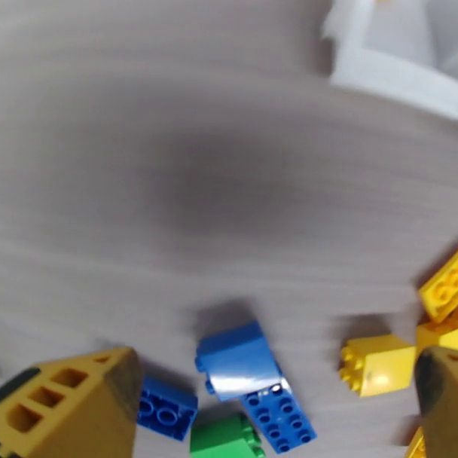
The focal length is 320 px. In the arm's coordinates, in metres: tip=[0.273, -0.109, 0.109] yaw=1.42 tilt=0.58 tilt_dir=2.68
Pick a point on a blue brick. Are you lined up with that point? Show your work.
Blue brick: pixel (166, 409)
Where the gripper would land: (240, 308)
Gap right in the picture ≈ -0.050 m
Gap up in the picture ≈ -0.062 m
Picture right, in the arm's axes = (cos(yaw), sin(yaw)) = (cos(1.42), sin(1.42)) = (0.150, 0.989)
Picture up, in the arm's axes = (-sin(yaw), cos(yaw)) = (-0.989, 0.150)
Move = gap right × picture right + gap up × picture up = -0.050 × (0.150, 0.989) + (-0.062) × (-0.989, 0.150) = (0.054, -0.059) m
New position = tip + move = (0.273, -0.109) + (0.054, -0.059) = (0.327, -0.168) m
Distance to move = √(0.054² + (-0.059)²) = 0.080 m
Lined up (within 0.02 m)? 0.080 ≥ 0.02, so no
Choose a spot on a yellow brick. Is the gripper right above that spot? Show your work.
Yellow brick: pixel (453, 282)
Where the gripper would land: (240, 308)
Gap right in the picture ≈ 0.160 m
Gap up in the picture ≈ 0.009 m
Picture right, in the arm's axes = (cos(yaw), sin(yaw)) = (cos(1.42), sin(1.42)) = (0.150, 0.989)
Picture up, in the arm's axes = (-sin(yaw), cos(yaw)) = (-0.989, 0.150)
Move = gap right × picture right + gap up × picture up = 0.160 × (0.150, 0.989) + 0.009 × (-0.989, 0.150) = (0.015, 0.160) m
New position = tip + move = (0.273, -0.109) + (0.015, 0.160) = (0.288, 0.051) m
Distance to move = √(0.015² + 0.160²) = 0.161 m
Lined up (within 0.02 m)? 0.161 ≥ 0.02, so no
